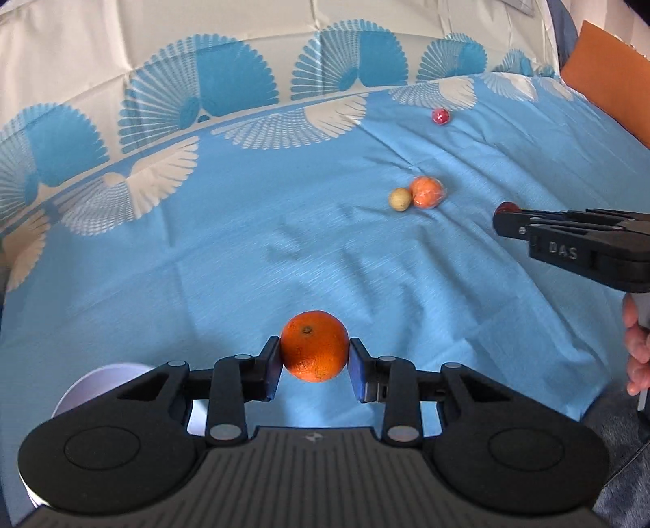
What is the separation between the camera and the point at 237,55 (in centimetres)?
37.8

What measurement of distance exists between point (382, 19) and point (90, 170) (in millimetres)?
588

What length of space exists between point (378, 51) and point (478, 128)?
0.244 meters

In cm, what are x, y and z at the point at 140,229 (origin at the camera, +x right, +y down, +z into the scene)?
(-22.0, -5.3, 33.0)

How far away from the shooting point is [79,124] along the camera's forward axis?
31.2cm

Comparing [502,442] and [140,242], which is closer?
[502,442]

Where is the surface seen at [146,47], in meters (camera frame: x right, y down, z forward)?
(-0.251, -0.331, 0.301)

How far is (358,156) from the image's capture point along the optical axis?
0.380 m

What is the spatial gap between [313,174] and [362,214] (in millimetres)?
90

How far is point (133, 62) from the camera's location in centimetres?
30.5

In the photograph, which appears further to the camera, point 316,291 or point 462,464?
point 316,291

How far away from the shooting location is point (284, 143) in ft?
1.339

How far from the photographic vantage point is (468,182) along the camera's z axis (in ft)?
1.130

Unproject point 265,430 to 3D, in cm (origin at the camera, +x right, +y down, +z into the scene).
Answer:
(-1.2, 3.6, 6.1)

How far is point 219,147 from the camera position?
0.411 m

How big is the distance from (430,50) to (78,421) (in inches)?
29.79

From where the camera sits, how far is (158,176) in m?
0.385

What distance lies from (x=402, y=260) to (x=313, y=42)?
41.5 cm

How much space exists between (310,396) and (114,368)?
0.166 m

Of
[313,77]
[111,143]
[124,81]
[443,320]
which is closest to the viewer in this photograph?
[443,320]

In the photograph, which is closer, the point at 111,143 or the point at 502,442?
the point at 502,442

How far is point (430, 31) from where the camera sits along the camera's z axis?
18.34 inches

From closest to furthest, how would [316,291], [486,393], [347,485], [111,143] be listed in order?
1. [347,485]
2. [486,393]
3. [316,291]
4. [111,143]
